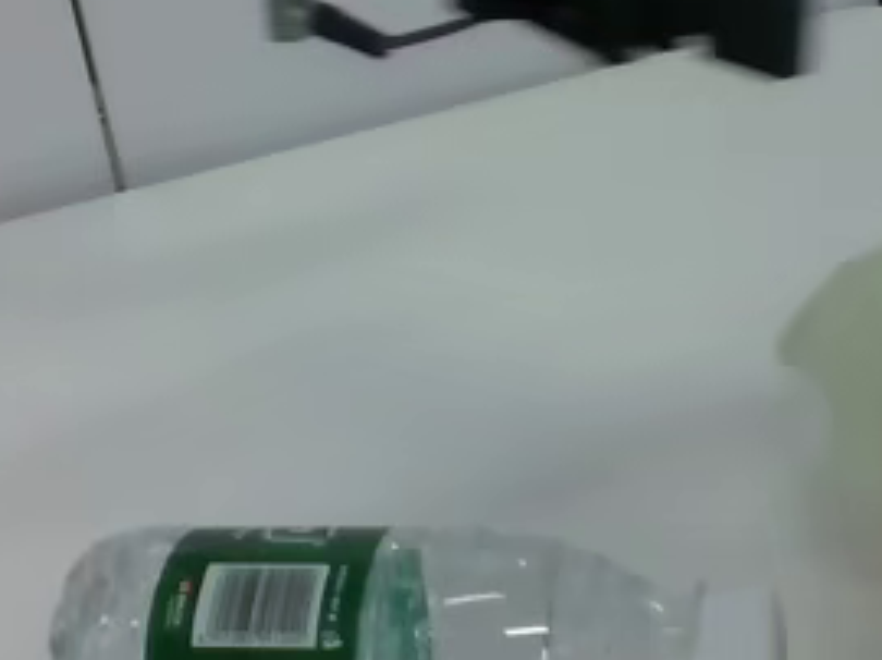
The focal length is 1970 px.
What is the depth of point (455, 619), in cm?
47.4
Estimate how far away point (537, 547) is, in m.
0.49
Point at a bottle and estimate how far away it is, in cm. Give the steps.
Pixel: (374, 658)
Opposite edges: (53, 655), (782, 655)
Span in the image = 782 − 53 = 729 px
Actual span ≈ 18.0 cm
Depth = focal length × actual span ÷ span in the image = 1970 × 18.0 ÷ 729 = 48.6 cm
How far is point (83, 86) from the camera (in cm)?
90.0
